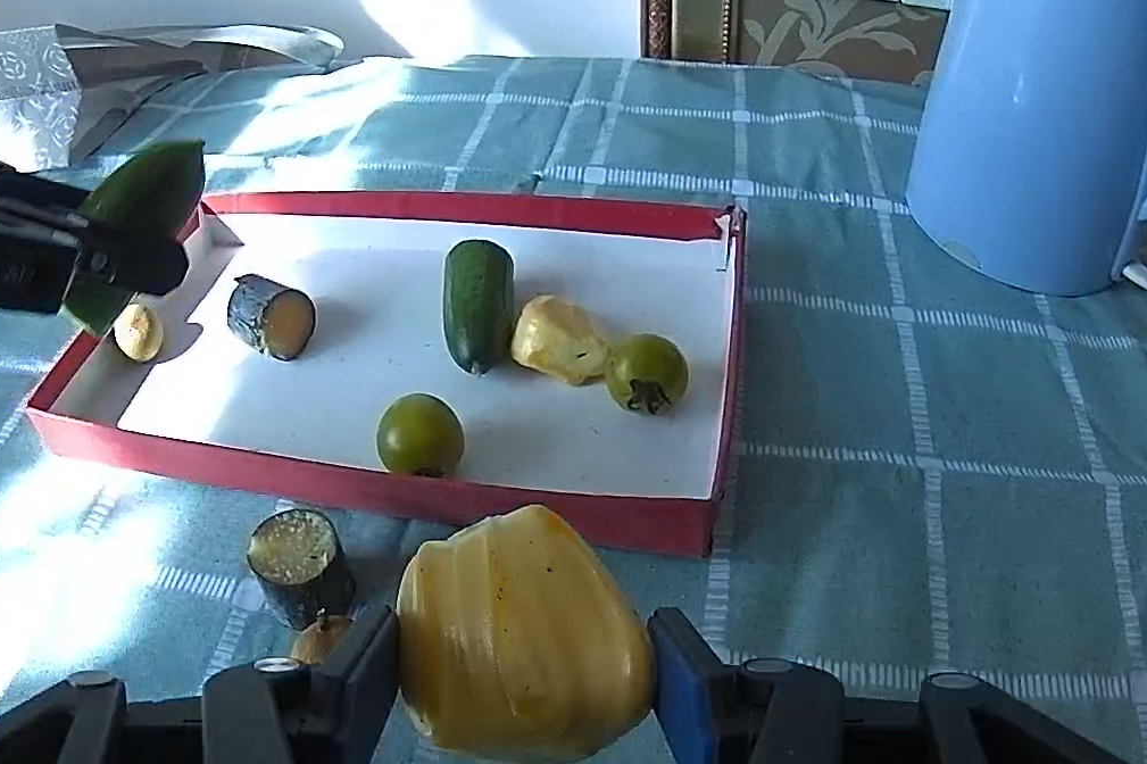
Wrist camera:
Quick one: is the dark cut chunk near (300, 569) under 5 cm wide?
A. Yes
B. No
A. Yes
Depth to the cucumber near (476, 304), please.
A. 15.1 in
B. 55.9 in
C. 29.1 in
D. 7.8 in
A. 15.1 in
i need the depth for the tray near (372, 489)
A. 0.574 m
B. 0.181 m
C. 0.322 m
C. 0.322 m
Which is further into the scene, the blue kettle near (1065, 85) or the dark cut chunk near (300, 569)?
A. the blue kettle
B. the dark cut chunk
A. the blue kettle
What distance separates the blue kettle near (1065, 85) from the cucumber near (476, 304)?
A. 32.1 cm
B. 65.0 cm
A. 32.1 cm
